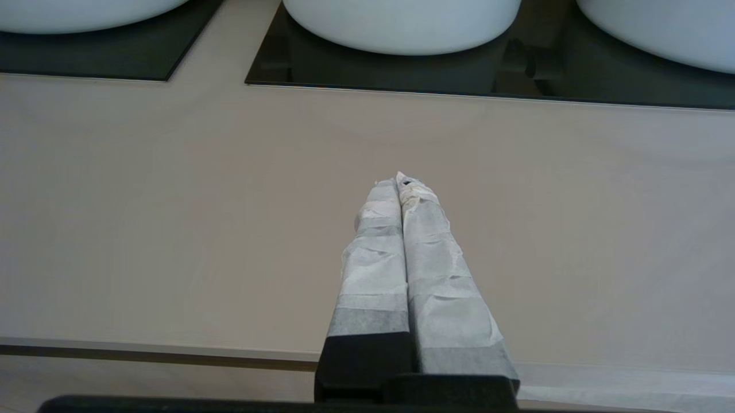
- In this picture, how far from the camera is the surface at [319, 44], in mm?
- About 412 millimeters
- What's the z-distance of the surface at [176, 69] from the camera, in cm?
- About 38.5 centimeters
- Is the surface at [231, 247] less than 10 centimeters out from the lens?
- No
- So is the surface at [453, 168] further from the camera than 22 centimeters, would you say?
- Yes
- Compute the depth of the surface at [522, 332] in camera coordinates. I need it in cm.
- About 22.1 centimeters
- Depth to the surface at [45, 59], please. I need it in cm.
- About 39.2 centimeters
